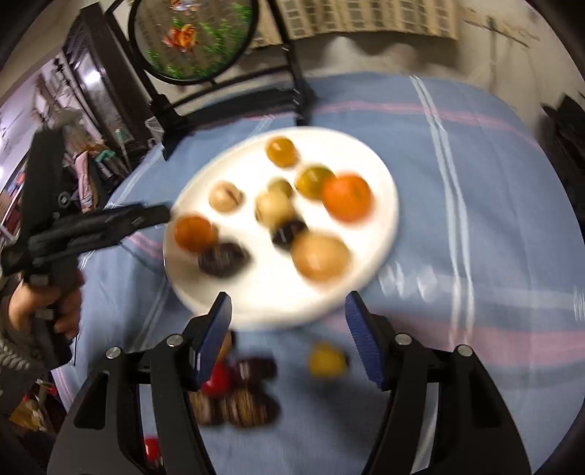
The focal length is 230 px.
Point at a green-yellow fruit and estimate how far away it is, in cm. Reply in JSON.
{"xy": [313, 181], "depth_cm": 21.7}
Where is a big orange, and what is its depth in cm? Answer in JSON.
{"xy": [346, 197], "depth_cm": 18.7}
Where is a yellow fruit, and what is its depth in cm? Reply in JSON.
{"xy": [326, 360], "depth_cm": 14.0}
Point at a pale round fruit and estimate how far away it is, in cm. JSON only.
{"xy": [226, 196], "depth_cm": 25.3}
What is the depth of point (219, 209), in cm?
26.3
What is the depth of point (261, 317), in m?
0.159
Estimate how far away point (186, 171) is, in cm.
37.7
